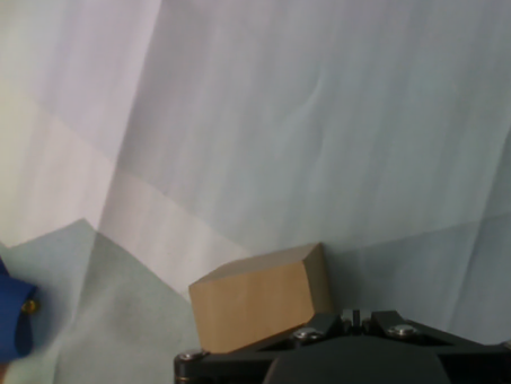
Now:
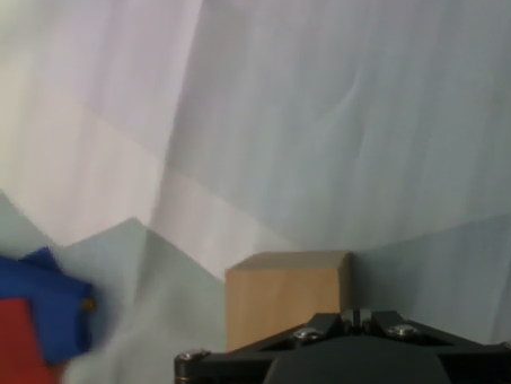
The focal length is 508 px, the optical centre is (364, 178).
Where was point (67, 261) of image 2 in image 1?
[12, 262]
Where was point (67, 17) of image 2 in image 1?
[20, 11]
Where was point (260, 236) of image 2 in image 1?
[212, 242]
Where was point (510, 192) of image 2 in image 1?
[469, 202]
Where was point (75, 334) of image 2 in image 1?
[15, 337]
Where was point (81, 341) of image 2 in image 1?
[22, 344]
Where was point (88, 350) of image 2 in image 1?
[28, 354]
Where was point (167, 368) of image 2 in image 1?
[112, 374]
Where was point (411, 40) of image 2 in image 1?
[373, 45]
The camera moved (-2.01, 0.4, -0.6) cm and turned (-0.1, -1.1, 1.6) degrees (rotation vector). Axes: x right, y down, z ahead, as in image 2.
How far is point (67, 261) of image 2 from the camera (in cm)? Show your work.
Match in image 1: (12, 262)
Lens distortion: small
Without the rotation = (12, 262) rotated by (0.1, 1.1, -1.6) degrees = (29, 270)
Disparity in x = 29 − 67 = -38 px
Pixels from centre = 29 − 364 = -335 px
Depth = (focal length × move right − pixels from centre × move ahead) ÷ disparity = (508 × (-2.01) − (-335) × (-0.6)) ÷ (-38) = (-1021.08 − 201) ÷ (-38) = -1222.08 ÷ (-38) = 32.2 cm
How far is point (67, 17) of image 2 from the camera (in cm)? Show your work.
Match in image 1: (20, 11)
Lens distortion: small
Without the rotation = (20, 11) rotated by (0.1, 1.1, -1.6) degrees = (29, 22)
Disparity in x = 29 − 67 = -38 px
Pixels from centre = 29 − 364 = -335 px
Depth = (focal length × move right − pixels from centre × move ahead) ÷ disparity = (508 × (-2.01) − (-335) × (-0.6)) ÷ (-38) = (-1021.08 − 201) ÷ (-38) = -1222.08 ÷ (-38) = 32.2 cm
